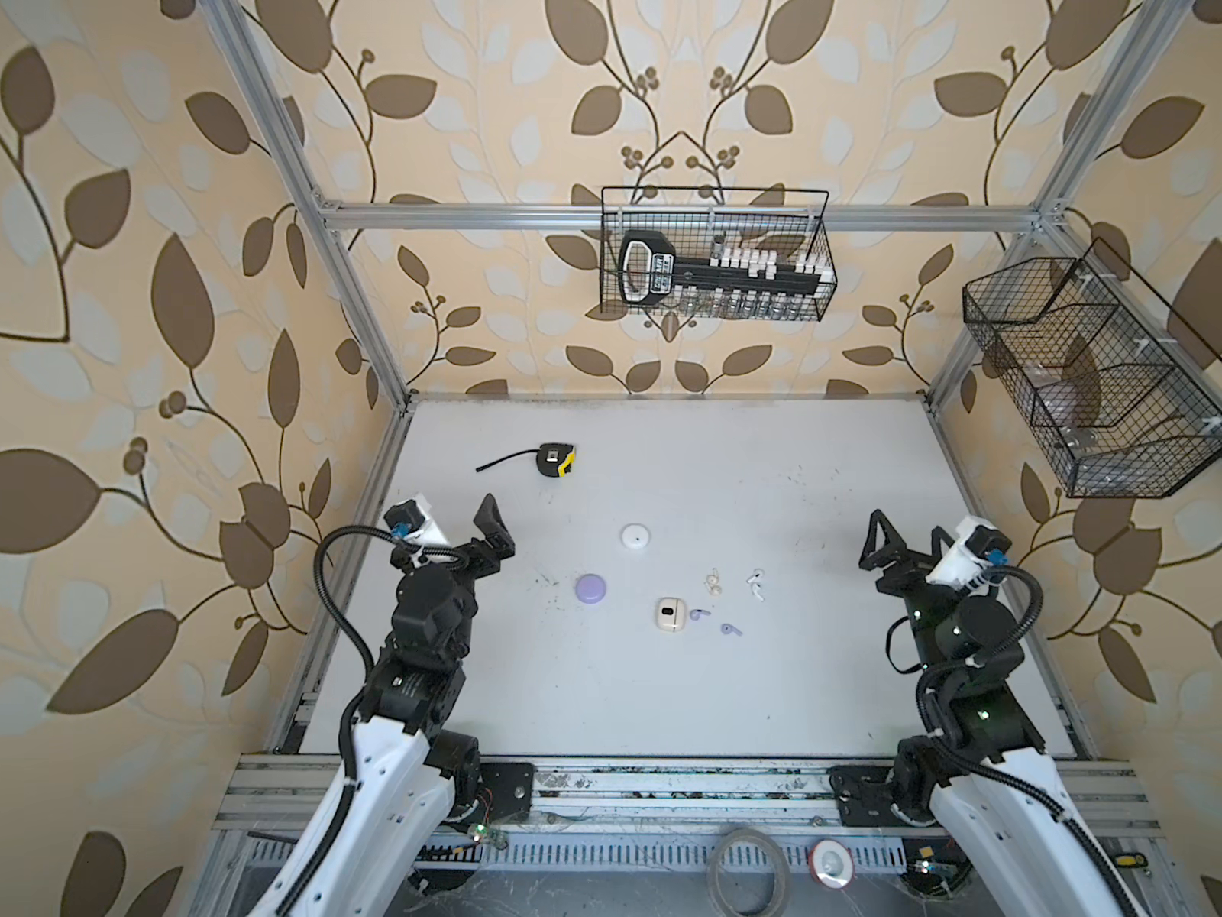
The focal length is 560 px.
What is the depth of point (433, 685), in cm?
56.3
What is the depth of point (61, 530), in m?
0.55
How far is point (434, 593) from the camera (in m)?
0.56
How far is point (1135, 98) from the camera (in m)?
0.78
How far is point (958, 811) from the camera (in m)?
0.61
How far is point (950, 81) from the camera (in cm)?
79.1
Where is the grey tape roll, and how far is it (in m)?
(722, 845), 0.727 m
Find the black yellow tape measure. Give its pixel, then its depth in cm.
(551, 459), 107.7 cm
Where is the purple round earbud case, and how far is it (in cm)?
(589, 588), 94.0 cm
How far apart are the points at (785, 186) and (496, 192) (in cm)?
46.9
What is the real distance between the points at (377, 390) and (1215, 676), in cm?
140.4
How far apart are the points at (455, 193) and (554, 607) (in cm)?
69.6
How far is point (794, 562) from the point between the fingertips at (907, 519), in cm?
26.4
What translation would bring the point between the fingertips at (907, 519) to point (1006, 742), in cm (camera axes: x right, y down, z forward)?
0.3, 19.7, -19.3
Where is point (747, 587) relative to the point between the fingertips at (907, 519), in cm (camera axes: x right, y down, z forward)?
-17.3, 13.6, 19.6
